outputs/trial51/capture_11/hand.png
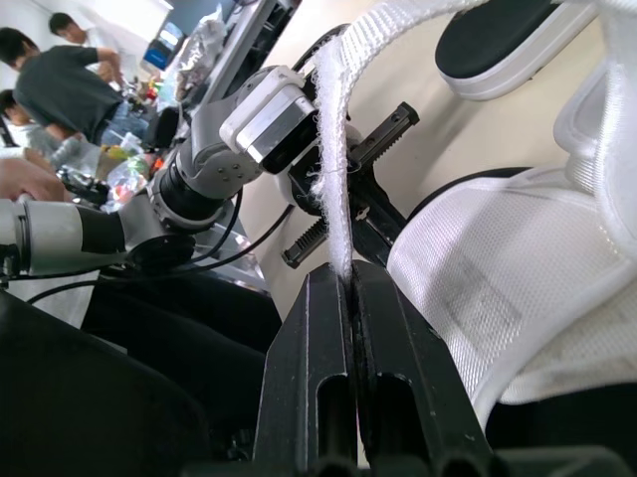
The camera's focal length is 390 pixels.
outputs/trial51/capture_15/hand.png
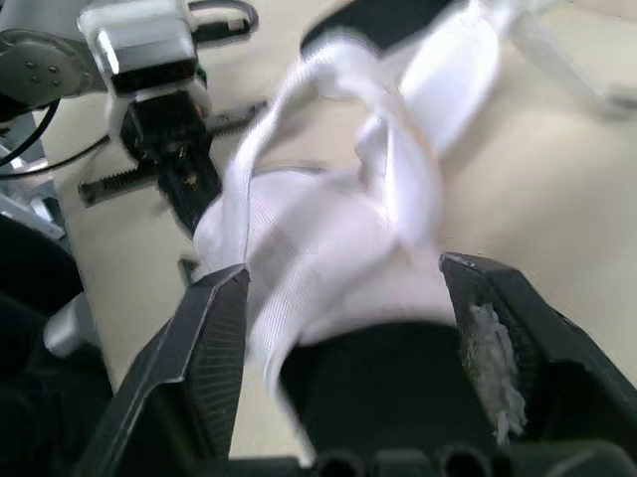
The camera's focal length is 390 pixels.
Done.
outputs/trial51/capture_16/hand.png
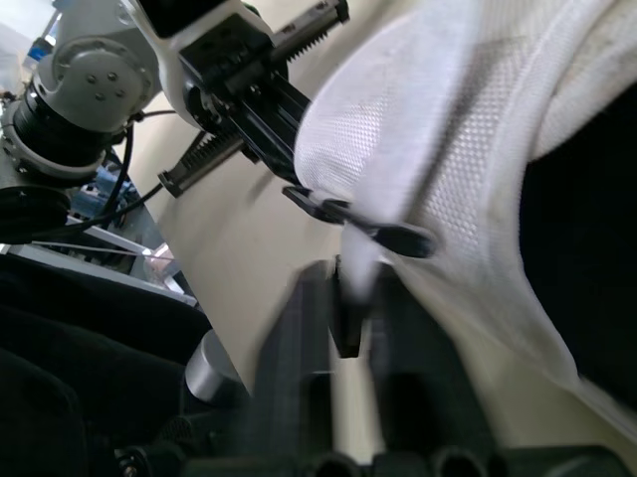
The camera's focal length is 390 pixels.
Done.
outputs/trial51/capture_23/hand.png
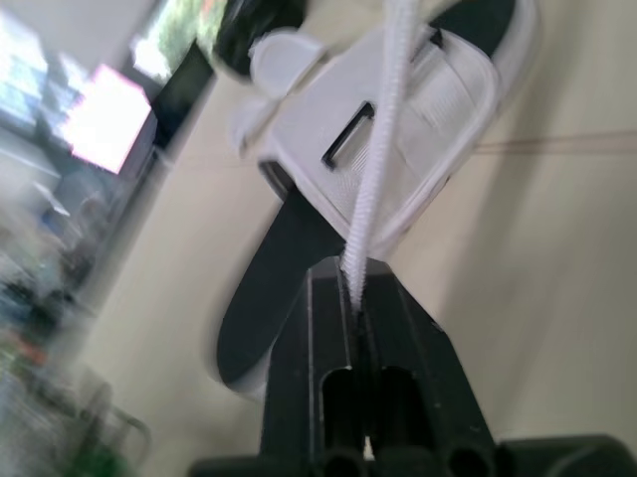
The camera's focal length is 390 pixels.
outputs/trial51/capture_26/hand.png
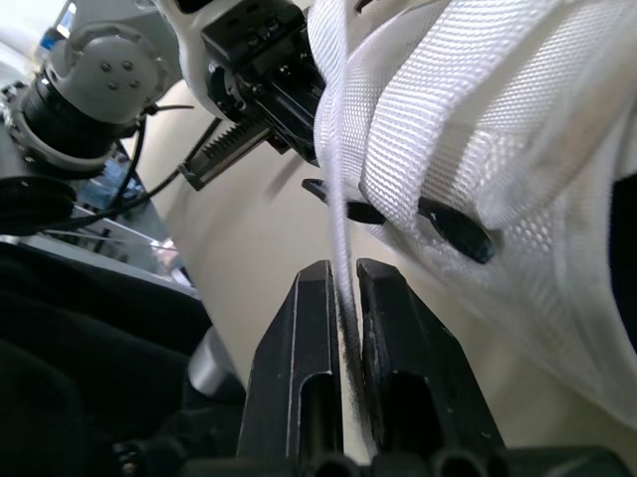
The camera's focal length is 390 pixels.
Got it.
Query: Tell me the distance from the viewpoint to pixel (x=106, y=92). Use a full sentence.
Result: The picture puts pixel (x=106, y=92) at a depth of 211 mm.
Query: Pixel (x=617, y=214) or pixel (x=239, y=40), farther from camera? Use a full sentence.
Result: Between pixel (x=239, y=40) and pixel (x=617, y=214), the one that lies farther from the camera is pixel (x=239, y=40).
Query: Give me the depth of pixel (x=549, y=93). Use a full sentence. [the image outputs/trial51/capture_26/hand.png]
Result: The distance between the lens and pixel (x=549, y=93) is 62 mm.
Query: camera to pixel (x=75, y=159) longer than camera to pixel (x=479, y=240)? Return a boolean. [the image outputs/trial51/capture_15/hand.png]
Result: True
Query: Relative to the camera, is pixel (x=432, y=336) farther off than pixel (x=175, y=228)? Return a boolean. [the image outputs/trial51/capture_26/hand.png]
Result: False
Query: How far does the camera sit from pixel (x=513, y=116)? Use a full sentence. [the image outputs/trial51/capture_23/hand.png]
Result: From where the picture was taken, pixel (x=513, y=116) is about 171 mm away.
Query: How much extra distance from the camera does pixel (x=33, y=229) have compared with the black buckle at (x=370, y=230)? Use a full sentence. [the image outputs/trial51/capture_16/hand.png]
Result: Depth-wise, pixel (x=33, y=229) exceeds the black buckle at (x=370, y=230) by 198 mm.
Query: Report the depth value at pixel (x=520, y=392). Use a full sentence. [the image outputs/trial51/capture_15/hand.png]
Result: Pixel (x=520, y=392) appears at a camera distance of 66 mm.
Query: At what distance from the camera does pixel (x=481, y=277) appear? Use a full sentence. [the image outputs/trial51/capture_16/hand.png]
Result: Pixel (x=481, y=277) has a depth from the camera of 70 mm.
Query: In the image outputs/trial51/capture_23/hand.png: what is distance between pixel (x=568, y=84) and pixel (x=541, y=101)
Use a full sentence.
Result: Measured point to point, pixel (x=568, y=84) and pixel (x=541, y=101) are 11 mm apart.
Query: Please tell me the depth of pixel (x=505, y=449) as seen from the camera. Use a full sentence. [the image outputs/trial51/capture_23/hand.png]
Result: Pixel (x=505, y=449) is at a depth of 54 mm.
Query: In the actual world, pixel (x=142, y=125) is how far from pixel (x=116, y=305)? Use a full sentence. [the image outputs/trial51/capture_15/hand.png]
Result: Measured in 3D, the distance from pixel (x=142, y=125) to pixel (x=116, y=305) is 116 mm.
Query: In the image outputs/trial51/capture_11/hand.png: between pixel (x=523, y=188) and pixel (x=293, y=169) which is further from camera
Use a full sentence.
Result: Between pixel (x=523, y=188) and pixel (x=293, y=169), the more distant from the lens is pixel (x=293, y=169).
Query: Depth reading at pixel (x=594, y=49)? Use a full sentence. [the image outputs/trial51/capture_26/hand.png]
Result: Looking through the camera, pixel (x=594, y=49) is about 61 mm away.
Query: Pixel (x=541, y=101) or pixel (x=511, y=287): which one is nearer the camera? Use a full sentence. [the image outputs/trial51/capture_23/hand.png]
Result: Between pixel (x=541, y=101) and pixel (x=511, y=287), the one that comes first in depth is pixel (x=511, y=287).
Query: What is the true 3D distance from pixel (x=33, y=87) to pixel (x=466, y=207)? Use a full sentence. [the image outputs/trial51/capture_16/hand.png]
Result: The segment joining pixel (x=33, y=87) and pixel (x=466, y=207) has a length of 261 mm.
